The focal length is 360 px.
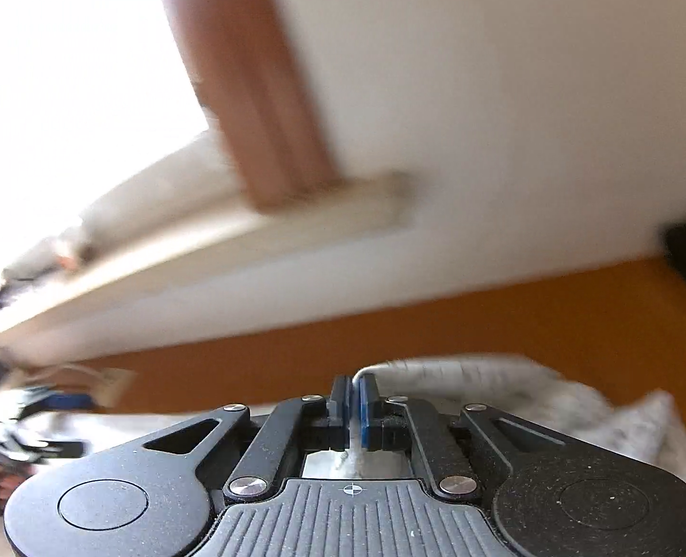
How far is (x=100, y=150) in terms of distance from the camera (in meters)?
0.391

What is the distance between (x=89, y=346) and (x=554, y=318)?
22.47 inches

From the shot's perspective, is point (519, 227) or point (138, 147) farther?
point (138, 147)

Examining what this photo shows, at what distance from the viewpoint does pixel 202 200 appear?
39.1 centimetres

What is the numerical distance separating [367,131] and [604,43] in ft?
0.642

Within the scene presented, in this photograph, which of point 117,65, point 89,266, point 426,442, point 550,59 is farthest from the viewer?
point 89,266

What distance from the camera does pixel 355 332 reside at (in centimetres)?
30.2

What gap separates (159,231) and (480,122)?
0.353 m

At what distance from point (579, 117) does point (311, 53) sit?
19.4 centimetres

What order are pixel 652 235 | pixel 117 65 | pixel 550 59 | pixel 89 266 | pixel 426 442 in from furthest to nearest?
pixel 89 266 > pixel 117 65 > pixel 652 235 > pixel 550 59 > pixel 426 442

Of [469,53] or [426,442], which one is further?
[469,53]

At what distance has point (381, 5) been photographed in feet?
0.590

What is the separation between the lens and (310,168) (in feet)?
0.799

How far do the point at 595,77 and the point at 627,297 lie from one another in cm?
17.5

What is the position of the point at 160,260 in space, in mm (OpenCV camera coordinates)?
(-159, -17, 281)

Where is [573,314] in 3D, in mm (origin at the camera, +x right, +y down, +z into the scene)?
(178, 25, 233)

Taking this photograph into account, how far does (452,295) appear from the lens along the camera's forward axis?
0.978 feet

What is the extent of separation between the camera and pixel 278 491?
0.183 feet

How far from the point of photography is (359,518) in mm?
47

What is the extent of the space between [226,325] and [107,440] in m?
0.177

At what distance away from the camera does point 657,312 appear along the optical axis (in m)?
0.196

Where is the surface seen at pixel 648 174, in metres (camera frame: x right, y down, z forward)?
(0.252, -0.092, 0.206)
